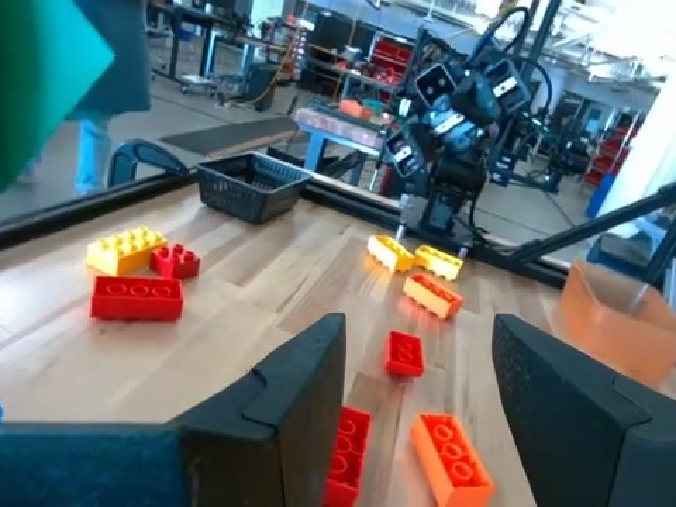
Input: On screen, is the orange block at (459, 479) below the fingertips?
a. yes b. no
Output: a.
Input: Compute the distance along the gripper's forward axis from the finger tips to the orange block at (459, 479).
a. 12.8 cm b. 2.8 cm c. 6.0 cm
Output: a.
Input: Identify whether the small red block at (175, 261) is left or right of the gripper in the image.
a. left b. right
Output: a.
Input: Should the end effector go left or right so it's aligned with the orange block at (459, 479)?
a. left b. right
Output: b.
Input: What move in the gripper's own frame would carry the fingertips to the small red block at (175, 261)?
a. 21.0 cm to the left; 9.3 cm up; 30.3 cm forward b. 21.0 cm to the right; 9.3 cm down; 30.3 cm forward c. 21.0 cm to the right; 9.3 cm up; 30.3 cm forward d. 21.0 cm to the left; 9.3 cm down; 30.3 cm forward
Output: d.
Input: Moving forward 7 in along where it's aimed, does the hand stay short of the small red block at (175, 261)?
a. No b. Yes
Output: b.
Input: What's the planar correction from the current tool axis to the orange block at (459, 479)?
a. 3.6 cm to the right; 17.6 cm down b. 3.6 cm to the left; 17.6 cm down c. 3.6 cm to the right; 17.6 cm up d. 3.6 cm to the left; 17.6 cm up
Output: a.
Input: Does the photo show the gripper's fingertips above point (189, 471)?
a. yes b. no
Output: a.
